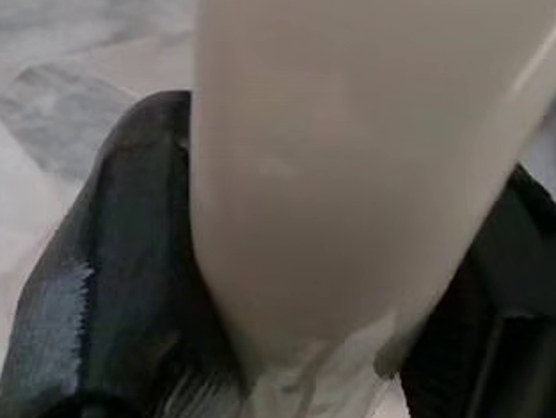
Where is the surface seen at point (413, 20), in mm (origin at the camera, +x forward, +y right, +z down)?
(64, 12, -17)

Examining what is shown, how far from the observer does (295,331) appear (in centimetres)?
6.6

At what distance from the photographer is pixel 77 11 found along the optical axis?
1.061 m

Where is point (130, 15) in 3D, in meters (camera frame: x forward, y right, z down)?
(1.072, -0.226, -0.297)

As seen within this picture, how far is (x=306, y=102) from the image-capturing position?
7.0cm

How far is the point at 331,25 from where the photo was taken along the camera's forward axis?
0.066m

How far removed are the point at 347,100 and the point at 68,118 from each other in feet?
3.059

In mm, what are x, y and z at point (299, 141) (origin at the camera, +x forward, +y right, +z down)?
(71, 2, -7)

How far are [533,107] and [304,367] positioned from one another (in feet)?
0.120

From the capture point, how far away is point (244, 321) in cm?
6.6

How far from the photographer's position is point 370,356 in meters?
0.072

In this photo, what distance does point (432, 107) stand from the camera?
6.9cm

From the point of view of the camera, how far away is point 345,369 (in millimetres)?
71

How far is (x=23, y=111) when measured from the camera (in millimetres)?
943

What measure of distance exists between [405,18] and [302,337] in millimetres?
30
